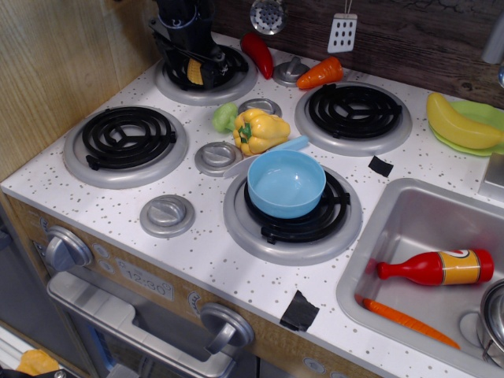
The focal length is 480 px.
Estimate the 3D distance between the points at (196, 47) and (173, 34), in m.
0.030
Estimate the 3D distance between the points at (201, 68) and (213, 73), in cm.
1.5
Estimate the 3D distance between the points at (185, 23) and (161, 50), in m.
0.086
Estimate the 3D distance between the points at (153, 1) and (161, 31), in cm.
6.6
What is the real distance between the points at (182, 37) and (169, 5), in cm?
4.7
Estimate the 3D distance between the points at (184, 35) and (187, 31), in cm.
0.5
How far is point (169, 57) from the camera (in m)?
0.580
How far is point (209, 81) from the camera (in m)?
0.568
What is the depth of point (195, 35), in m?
0.525
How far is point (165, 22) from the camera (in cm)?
49.5
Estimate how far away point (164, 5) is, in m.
0.473
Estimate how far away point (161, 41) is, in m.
0.559
